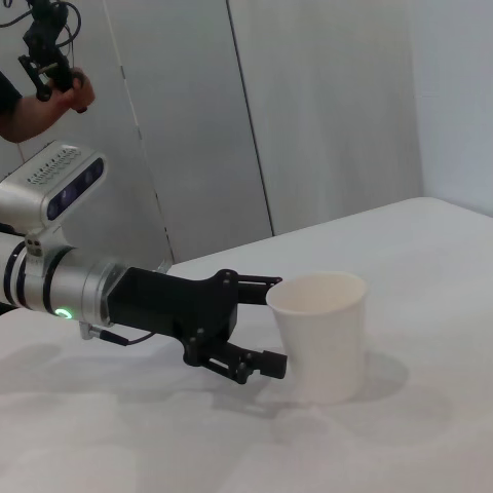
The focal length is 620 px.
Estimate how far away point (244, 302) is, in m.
0.493
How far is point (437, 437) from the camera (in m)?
0.415
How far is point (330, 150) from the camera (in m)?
1.517
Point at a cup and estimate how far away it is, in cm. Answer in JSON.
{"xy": [335, 372], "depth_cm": 45.3}
